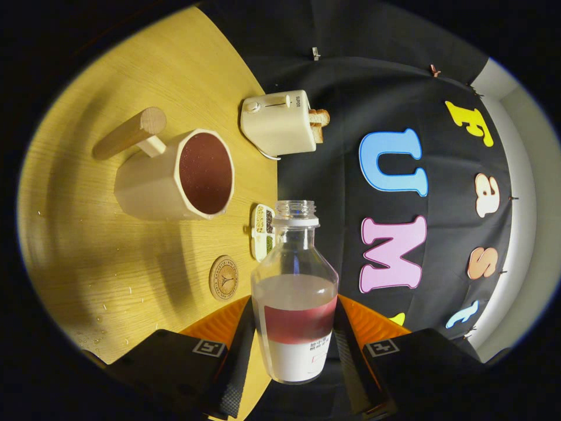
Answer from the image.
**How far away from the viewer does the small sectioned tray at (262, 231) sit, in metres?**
0.453

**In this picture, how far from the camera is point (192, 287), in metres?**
0.227

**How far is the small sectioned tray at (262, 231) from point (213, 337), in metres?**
0.379

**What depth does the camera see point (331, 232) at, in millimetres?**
727

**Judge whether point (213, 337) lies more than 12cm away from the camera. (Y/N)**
N

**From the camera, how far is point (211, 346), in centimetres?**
6.2

